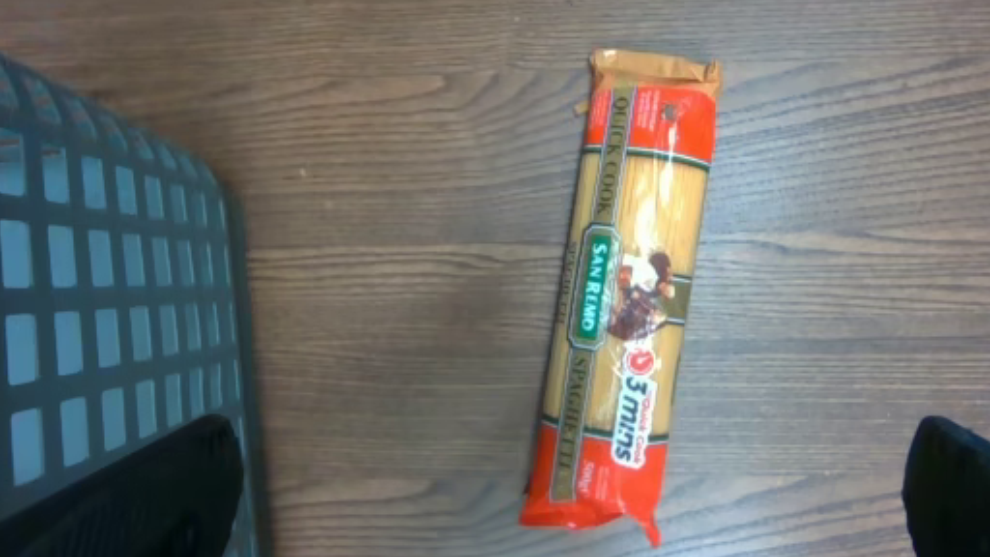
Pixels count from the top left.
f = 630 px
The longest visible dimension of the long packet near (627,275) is 12.3 in.
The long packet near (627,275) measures 3.3 in across.
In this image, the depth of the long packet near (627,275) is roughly 15.8 in.
